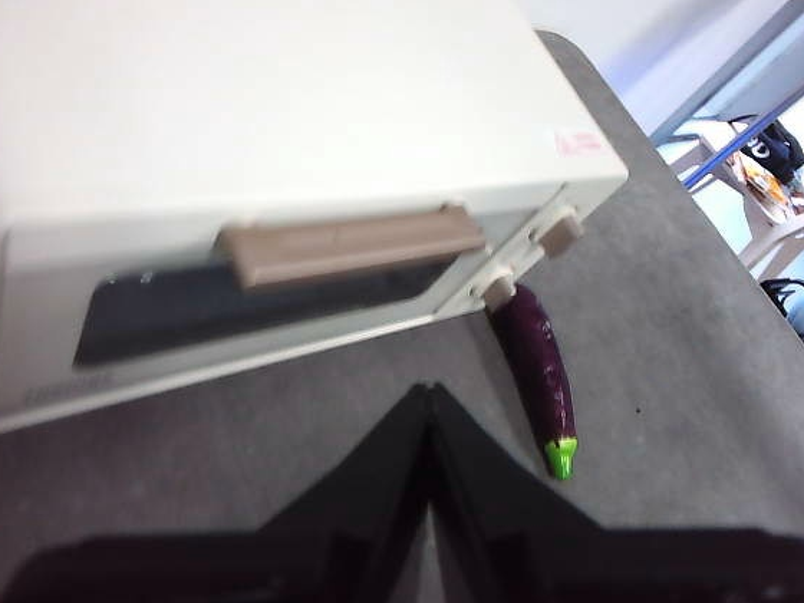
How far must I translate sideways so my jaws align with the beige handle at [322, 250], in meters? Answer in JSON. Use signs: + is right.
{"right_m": -0.047}

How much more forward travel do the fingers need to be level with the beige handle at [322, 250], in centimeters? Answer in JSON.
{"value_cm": 16.8}

